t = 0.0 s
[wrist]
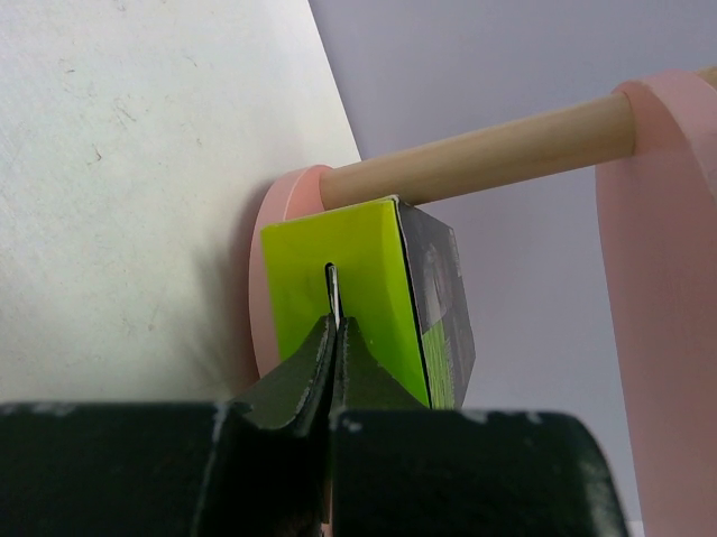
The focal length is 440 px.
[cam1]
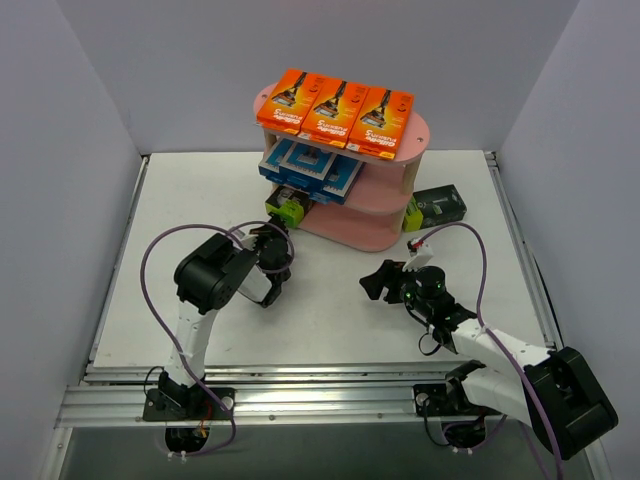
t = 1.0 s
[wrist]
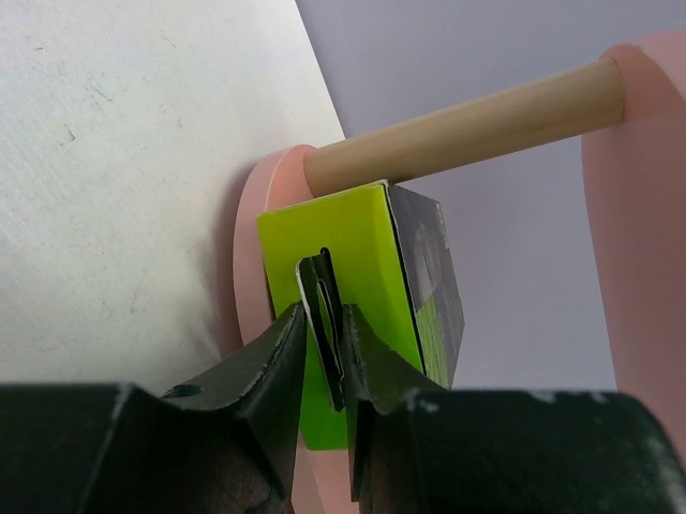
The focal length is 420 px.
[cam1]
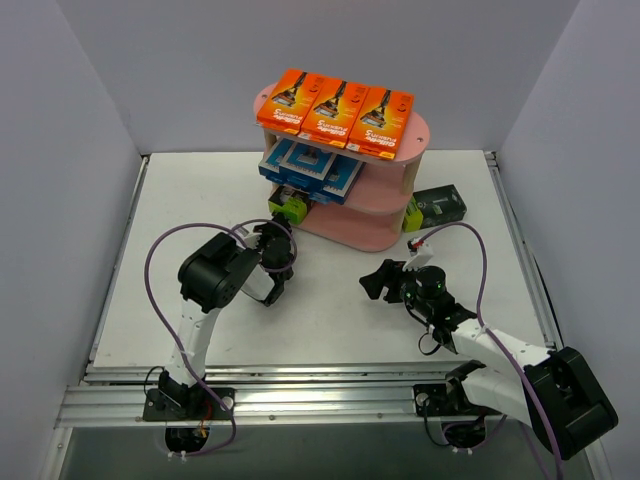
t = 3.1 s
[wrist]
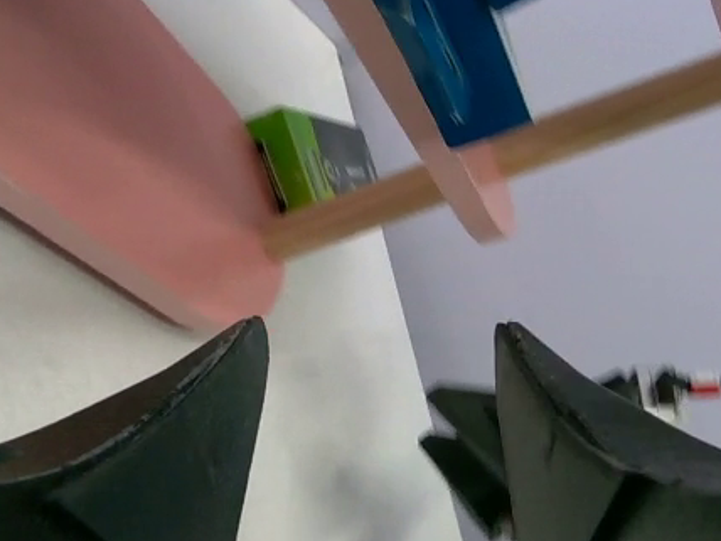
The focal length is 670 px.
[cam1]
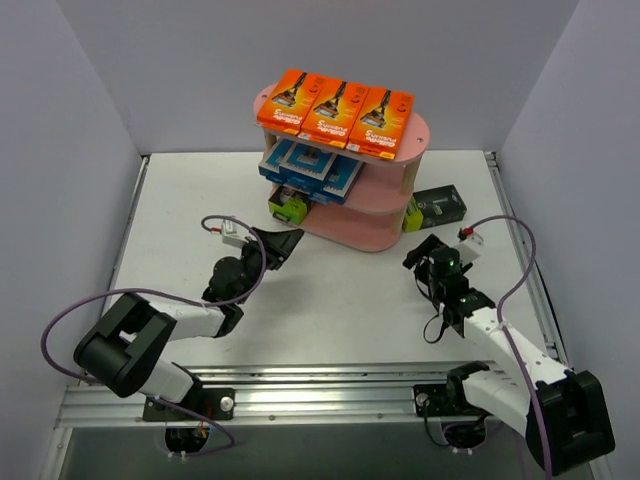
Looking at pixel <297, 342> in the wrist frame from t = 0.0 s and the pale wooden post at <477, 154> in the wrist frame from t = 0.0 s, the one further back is the pale wooden post at <477, 154> in the wrist frame from t = 0.0 s.
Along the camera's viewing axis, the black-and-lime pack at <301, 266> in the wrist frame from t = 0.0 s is 154 millimeters out.
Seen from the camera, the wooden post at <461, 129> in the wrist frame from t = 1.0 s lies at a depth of 197 millimeters.
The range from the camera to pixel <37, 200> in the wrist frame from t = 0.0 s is 119 millimeters.
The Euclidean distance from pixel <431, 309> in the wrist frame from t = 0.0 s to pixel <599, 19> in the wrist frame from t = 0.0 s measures 328 millimeters.
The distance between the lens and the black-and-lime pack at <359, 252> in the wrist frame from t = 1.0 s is 147 millimeters.
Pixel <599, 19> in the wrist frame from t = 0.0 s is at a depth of 355 millimeters.
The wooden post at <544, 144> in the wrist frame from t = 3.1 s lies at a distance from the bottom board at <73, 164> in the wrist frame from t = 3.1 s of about 253 millimeters.
